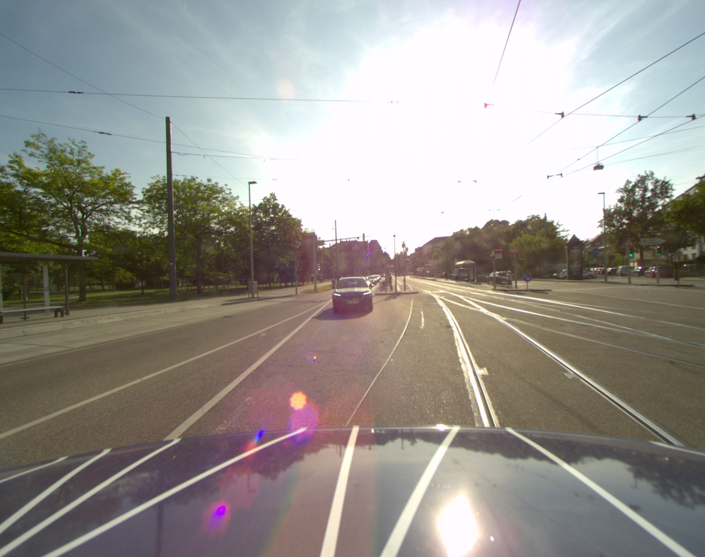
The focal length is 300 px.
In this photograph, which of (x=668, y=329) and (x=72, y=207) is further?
(x=72, y=207)

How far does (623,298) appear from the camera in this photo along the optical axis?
13490 millimetres

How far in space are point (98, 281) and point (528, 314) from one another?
90157 millimetres

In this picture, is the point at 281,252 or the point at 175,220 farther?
the point at 281,252

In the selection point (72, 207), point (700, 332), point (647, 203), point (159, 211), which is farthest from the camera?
point (647, 203)

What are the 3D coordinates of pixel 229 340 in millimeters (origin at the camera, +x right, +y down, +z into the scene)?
(-3502, 1760, 8553)

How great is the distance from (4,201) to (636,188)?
79539mm

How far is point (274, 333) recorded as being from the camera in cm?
933

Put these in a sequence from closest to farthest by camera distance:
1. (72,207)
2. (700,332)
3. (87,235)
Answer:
(700,332), (72,207), (87,235)

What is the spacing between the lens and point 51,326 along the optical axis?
10.7 metres

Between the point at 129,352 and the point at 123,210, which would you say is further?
the point at 123,210

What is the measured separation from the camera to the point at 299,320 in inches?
470

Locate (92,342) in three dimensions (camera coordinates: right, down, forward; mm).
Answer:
(-7575, 1870, 8778)

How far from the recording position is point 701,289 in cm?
1611

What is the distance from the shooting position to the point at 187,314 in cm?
1457

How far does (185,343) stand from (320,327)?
3984mm

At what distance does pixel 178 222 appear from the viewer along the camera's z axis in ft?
90.4

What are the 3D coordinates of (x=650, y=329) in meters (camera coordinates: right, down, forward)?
(7.49, 1.27, 7.37)

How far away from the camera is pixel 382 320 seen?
10.4 m

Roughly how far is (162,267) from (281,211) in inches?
682

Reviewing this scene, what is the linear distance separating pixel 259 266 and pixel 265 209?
6892 mm

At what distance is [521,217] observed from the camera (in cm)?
7927

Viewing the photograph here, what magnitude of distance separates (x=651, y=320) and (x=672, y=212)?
32814 mm
